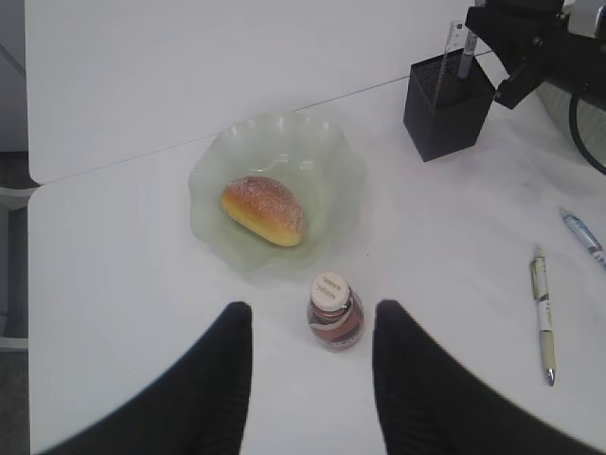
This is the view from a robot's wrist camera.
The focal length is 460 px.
1. Which is smaller in real life, the white cap at (329,288) or the oval golden-brown bread?
The white cap.
2. which way does the oval golden-brown bread move in the image to get to the white cap at (329,288), up or down?
Down.
